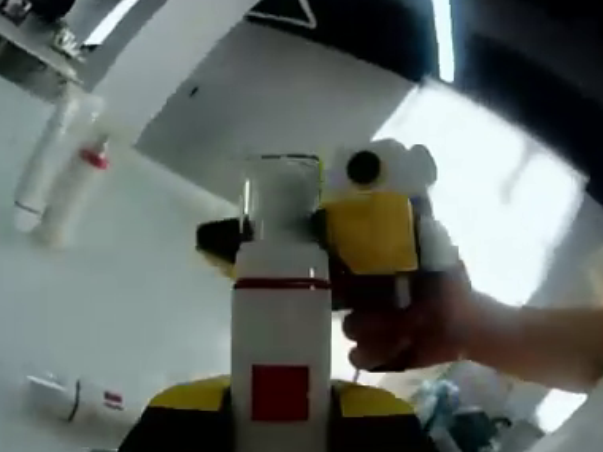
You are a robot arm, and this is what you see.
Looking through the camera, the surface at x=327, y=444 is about 0.08 m away.
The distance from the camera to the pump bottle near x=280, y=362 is 0.08 m.
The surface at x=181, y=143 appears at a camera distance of 3.23 m.
